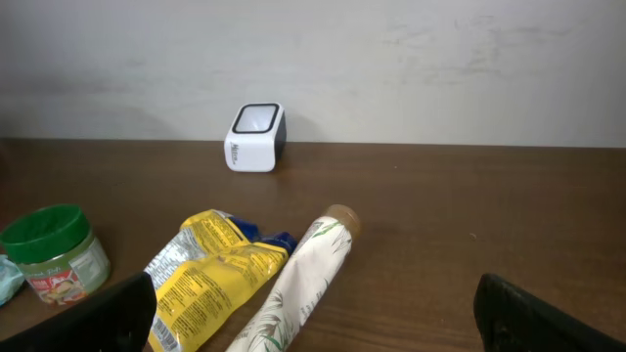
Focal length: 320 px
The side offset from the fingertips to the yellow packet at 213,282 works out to 9.1 cm left.
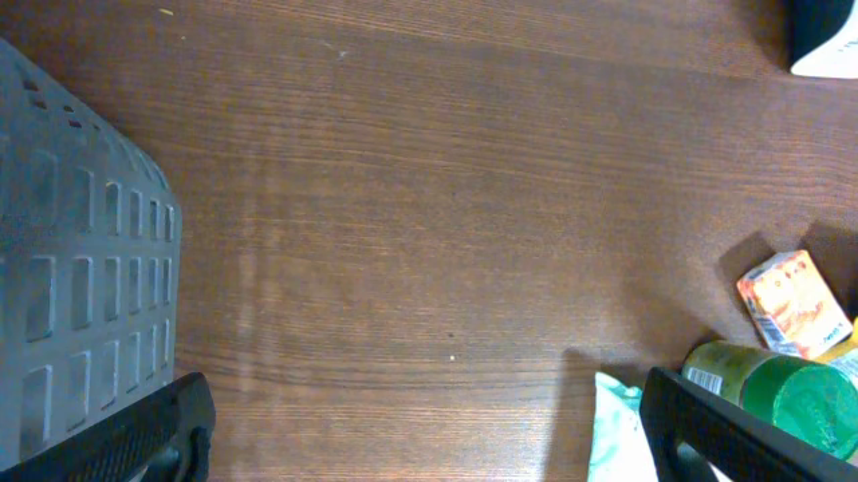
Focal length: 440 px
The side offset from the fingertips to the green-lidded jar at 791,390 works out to 22.6 cm right.
